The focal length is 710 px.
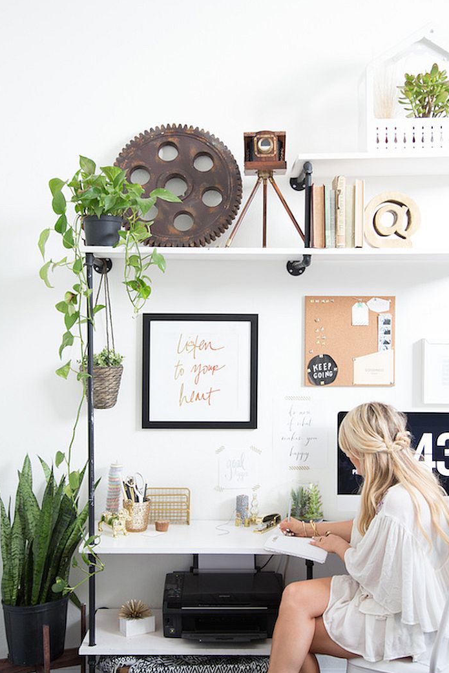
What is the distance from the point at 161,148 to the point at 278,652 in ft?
5.58

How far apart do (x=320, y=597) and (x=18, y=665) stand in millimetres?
1030

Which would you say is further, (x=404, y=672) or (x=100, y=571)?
(x=100, y=571)

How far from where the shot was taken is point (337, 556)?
2596 mm

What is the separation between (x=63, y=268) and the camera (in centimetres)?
255

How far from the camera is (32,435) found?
2.57 metres

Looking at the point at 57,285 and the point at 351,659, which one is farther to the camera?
the point at 57,285

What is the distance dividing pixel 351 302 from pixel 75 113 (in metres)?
1.21

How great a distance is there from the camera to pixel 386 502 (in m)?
1.97

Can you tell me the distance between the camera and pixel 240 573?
2438mm

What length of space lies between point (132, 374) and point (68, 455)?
0.38 metres

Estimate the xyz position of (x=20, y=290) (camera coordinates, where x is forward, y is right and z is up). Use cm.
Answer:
(256, -73, 17)

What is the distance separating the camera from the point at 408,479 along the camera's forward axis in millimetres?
2020

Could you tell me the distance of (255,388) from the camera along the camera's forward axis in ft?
8.39

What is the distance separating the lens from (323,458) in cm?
256

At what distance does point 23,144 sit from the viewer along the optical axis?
2.56 metres

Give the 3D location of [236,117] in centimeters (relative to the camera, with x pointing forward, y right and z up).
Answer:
(257, 4, 80)

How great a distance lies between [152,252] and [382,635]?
130cm

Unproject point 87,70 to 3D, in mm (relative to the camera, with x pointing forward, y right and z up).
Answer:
(2566, -495, 963)

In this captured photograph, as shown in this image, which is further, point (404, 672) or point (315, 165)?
point (315, 165)

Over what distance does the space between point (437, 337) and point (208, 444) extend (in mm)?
921
